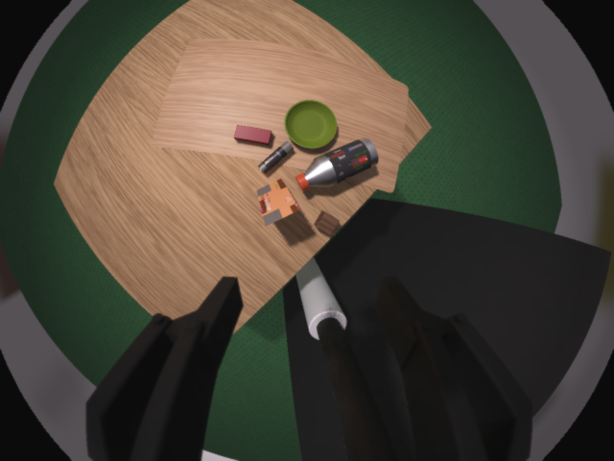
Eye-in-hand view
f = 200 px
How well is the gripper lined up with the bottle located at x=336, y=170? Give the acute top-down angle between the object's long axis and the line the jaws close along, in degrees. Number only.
26

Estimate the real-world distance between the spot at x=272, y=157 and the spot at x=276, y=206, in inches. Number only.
3.9

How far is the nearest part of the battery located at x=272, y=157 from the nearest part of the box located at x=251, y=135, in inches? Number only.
0.6

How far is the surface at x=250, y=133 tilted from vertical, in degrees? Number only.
90

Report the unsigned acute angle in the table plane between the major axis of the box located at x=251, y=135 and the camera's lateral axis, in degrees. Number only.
13

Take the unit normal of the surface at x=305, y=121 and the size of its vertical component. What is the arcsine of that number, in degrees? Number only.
90

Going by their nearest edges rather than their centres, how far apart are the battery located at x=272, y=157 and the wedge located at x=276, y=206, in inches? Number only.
0.8

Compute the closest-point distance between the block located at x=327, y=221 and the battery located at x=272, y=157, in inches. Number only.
4.8

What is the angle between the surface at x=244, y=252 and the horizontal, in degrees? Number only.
0

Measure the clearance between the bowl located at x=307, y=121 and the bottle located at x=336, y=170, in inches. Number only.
0.6

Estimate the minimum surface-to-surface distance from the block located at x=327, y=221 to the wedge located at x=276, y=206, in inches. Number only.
2.1

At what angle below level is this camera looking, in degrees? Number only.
76

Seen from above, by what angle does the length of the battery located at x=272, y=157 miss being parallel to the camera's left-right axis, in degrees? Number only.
42

